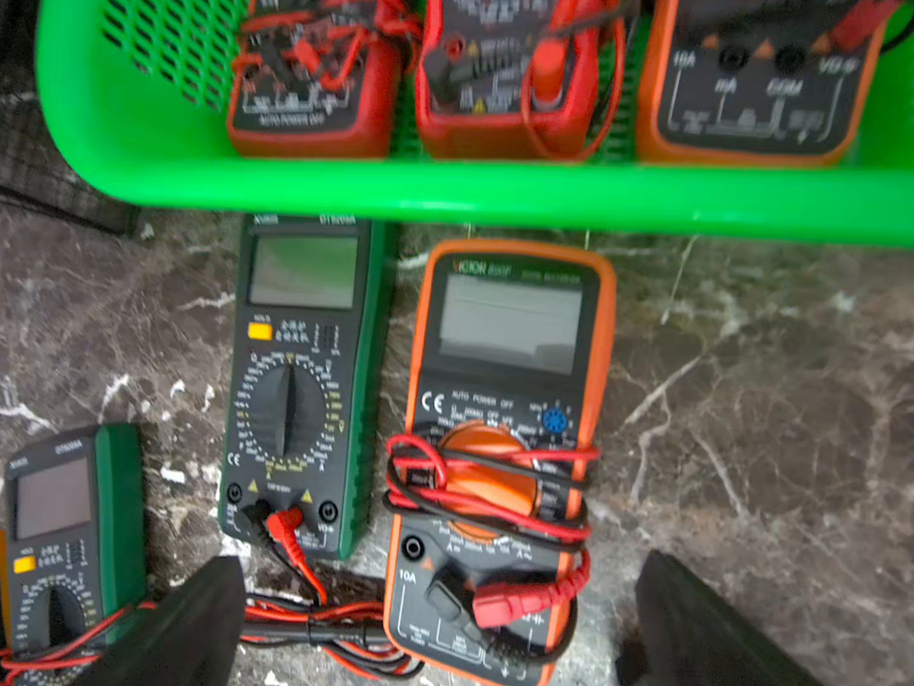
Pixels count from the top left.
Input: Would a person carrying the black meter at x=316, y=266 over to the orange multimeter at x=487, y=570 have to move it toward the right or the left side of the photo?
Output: Right.
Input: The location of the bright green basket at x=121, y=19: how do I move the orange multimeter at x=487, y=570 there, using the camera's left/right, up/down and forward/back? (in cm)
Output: Left by 15.9 centimetres, up by 21.8 centimetres and forward by 1.3 centimetres.
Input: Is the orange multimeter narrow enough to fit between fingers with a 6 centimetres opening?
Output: No.
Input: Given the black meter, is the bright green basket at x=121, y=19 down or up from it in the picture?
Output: Up.
